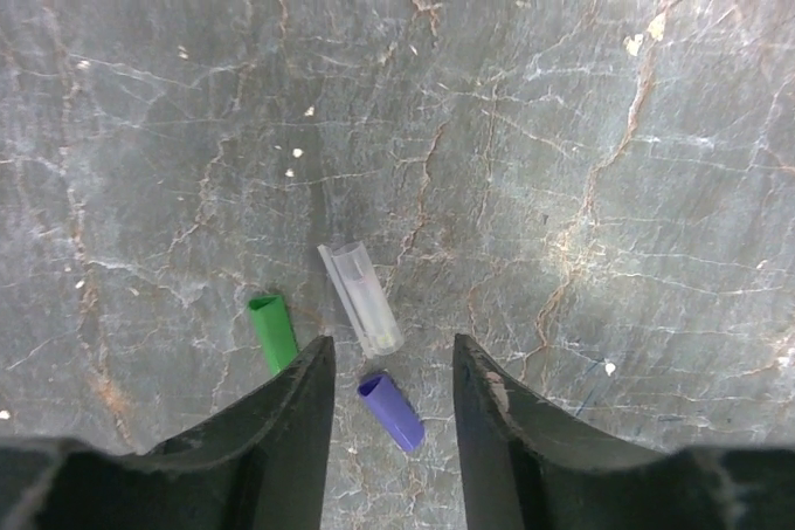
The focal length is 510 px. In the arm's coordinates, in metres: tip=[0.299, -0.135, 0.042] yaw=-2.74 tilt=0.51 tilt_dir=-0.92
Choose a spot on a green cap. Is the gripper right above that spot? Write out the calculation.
Green cap: pixel (269, 315)
Where the gripper would land: (406, 300)
Offset right in the image ≈ -0.048 m
Offset up in the image ≈ -0.005 m
Image right, in the arm's axes = (cos(yaw), sin(yaw)) = (cos(-2.74), sin(-2.74)) = (-0.920, -0.391)
Image up, in the arm's axes = (-sin(yaw), cos(yaw)) = (0.391, -0.920)
Move = offset right × image right + offset up × image up = -0.048 × (-0.920, -0.391) + (-0.005) × (0.391, -0.920) = (0.042, 0.023) m
Target = tip + move = (0.299, -0.135) + (0.042, 0.023) = (0.341, -0.112) m
Distance to move = √(0.042² + 0.023²) = 0.048 m
Lined up (within 0.02 m)? 0.048 ≥ 0.02, so no
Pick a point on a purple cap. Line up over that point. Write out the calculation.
Purple cap: pixel (379, 392)
Where the gripper would land: (406, 300)
Offset right in the image ≈ -0.009 m
Offset up in the image ≈ -0.034 m
Image right, in the arm's axes = (cos(yaw), sin(yaw)) = (cos(-2.74), sin(-2.74)) = (-0.920, -0.391)
Image up, in the arm's axes = (-sin(yaw), cos(yaw)) = (0.391, -0.920)
Move = offset right × image right + offset up × image up = -0.009 × (-0.920, -0.391) + (-0.034) × (0.391, -0.920) = (-0.005, 0.035) m
Target = tip + move = (0.299, -0.135) + (-0.005, 0.035) = (0.294, -0.100) m
Distance to move = √((-0.005)² + 0.035²) = 0.035 m
Lined up already (within 0.02 m)? 0.035 ≥ 0.02, so no
